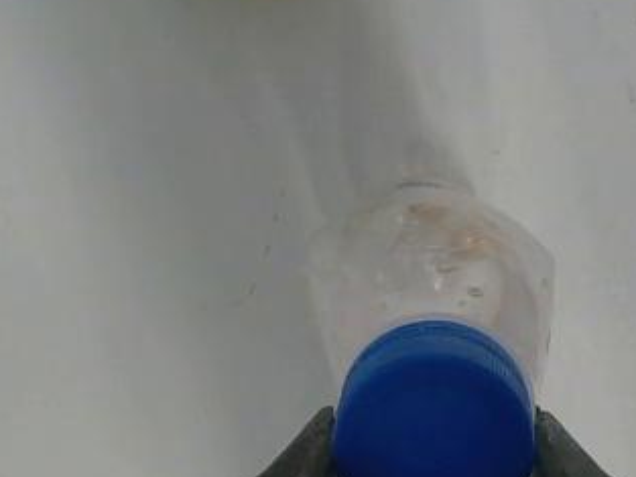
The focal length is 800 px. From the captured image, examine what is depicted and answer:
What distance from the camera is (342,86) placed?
35.2cm

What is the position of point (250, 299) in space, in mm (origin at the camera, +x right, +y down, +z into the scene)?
(-30, 28, 370)

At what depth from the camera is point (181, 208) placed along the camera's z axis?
37.2 cm

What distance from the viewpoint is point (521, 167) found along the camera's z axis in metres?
0.341

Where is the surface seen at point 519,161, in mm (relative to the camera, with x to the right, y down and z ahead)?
(87, -34, 341)

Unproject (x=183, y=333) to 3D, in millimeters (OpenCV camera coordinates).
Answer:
(-61, 45, 378)

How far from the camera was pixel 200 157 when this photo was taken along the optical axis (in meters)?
0.368

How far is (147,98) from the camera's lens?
0.369 m

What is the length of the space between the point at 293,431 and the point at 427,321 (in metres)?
0.261

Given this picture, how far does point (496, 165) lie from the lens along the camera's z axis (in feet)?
1.125

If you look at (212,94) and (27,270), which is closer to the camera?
(212,94)

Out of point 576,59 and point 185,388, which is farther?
point 185,388

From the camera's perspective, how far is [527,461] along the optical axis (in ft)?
0.369

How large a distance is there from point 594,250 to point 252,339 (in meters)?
0.160

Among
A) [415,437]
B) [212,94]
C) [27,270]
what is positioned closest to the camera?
[415,437]

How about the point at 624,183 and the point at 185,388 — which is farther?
the point at 185,388

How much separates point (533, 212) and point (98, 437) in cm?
23.1

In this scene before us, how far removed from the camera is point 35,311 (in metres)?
0.391

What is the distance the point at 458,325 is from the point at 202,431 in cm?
28.1

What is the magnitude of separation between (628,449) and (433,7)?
0.705 feet

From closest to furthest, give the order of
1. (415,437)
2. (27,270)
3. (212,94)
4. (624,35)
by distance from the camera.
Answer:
(415,437)
(624,35)
(212,94)
(27,270)

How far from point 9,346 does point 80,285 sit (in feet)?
0.156

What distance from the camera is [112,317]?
1.259ft
